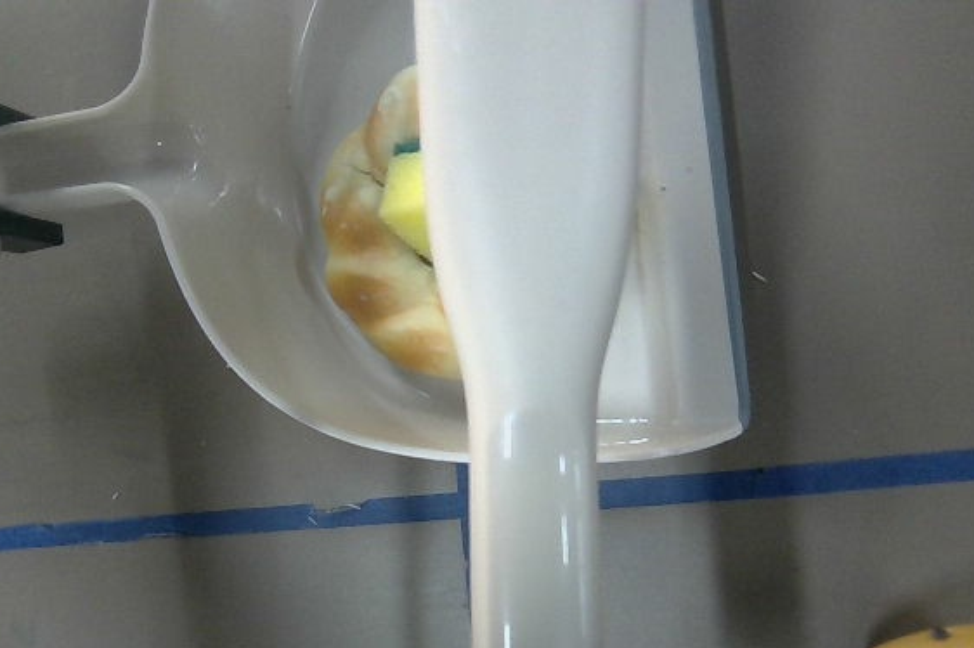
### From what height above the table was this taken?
28 cm

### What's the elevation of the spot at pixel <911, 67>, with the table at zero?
0 cm

